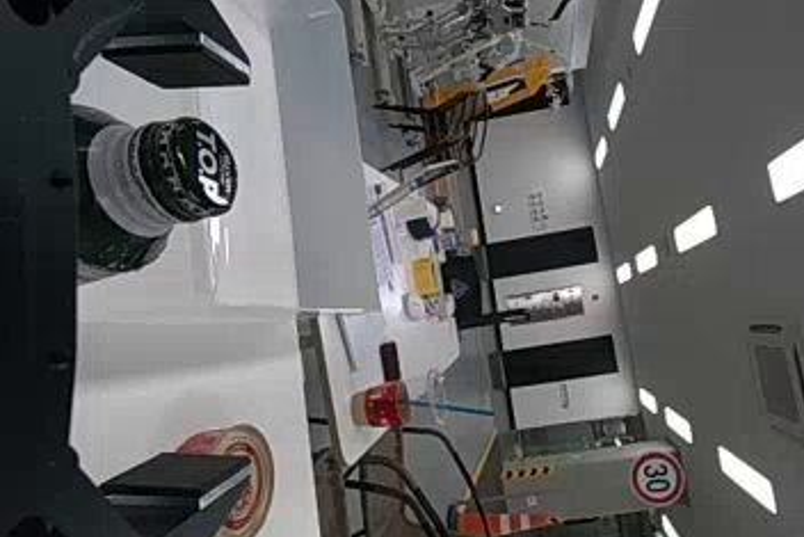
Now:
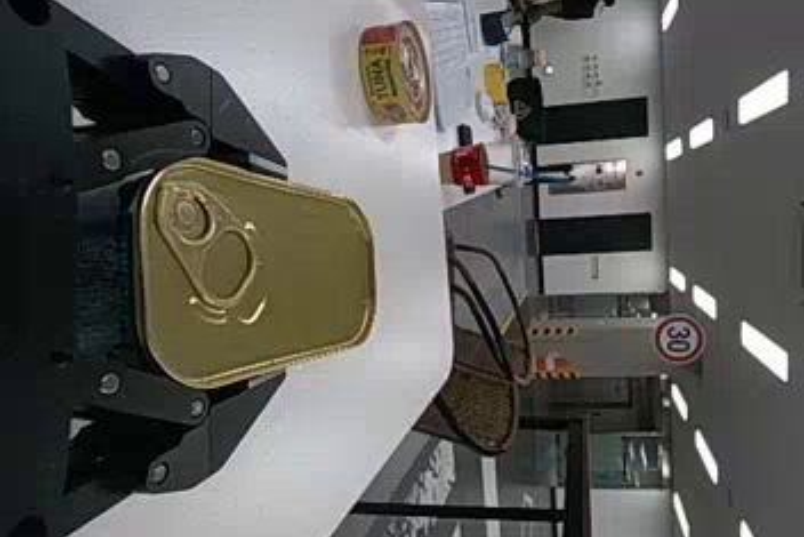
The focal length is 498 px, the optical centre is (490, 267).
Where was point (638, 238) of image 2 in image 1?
[602, 361]
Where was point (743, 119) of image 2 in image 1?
[681, 248]
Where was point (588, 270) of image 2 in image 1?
[557, 399]
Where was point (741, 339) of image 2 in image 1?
[721, 466]
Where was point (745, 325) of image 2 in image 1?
[723, 451]
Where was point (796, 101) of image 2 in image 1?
[724, 233]
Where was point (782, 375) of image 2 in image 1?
[770, 506]
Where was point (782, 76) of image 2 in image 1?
[707, 211]
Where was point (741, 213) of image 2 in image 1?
[696, 335]
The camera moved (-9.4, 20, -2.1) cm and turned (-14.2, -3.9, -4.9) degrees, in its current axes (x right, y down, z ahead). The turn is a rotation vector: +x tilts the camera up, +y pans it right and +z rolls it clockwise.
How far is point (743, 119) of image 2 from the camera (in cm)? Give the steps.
Match in image 1: (681, 248)
Lens distortion: small
Corrected for the turn = (681, 248) rotated by (14.2, 3.9, 4.9) degrees = (736, 138)
Disparity in y = 138 - 119 = 19 px
Pixels from centre = 138 - 267 = -129 px
Depth = (focal length · move down - pixels from centre · move ahead) / disparity = (498 · 20 - (-129) · (-2.1)) / 19 = (9960 - 270.9) / 19 = 9689.1 / 19 = 510.0 cm
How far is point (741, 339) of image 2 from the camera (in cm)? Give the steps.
Match in image 1: (721, 466)
Lens distortion: small
Corrected for the turn = (721, 466) rotated by (14.2, 3.9, 4.9) degrees = (734, 357)
Disparity in y = 357 - 339 = 18 px
Pixels from centre = 357 - 267 = 90 px
Depth = (focal length · move down - pixels from centre · move ahead) / disparity = (498 · 20 - 90 · (-2.1)) / 18 = (9960 - (-189)) / 18 = 10149 / 18 = 563.8 cm
